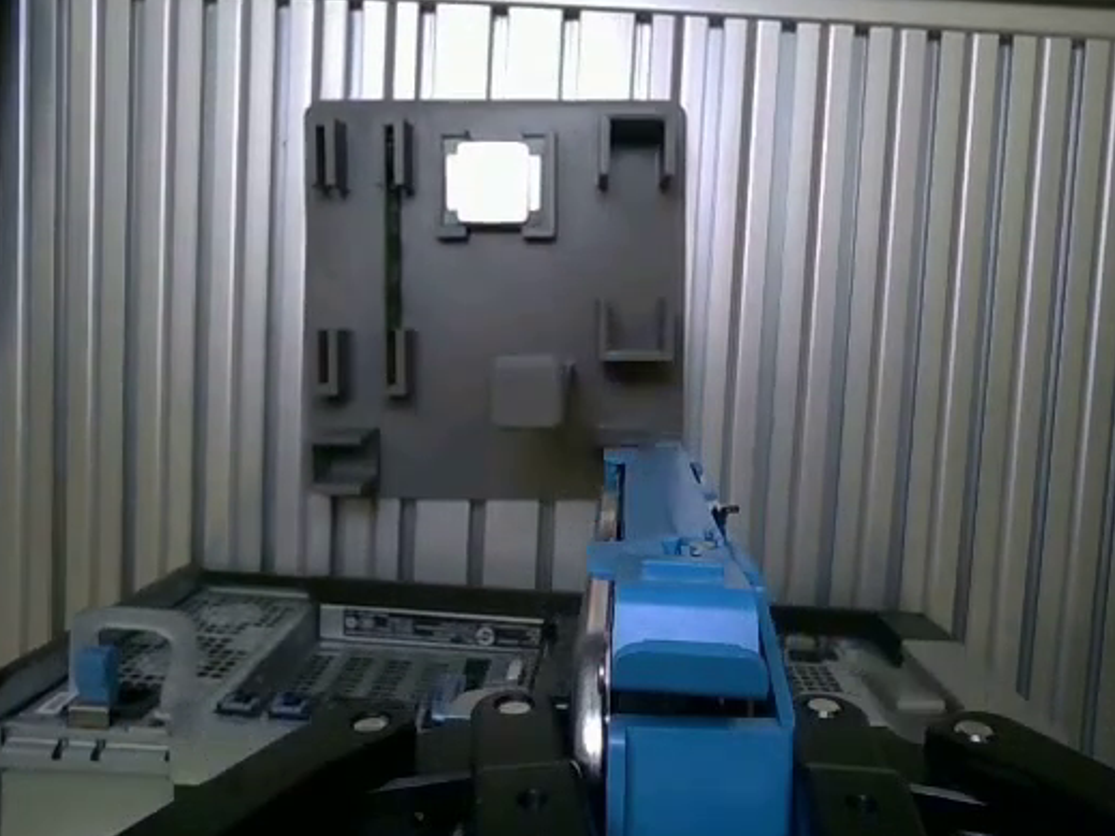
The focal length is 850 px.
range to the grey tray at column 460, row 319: 0.459 m.
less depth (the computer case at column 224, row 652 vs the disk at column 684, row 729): The disk.
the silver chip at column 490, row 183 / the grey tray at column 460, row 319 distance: 0.073 m.
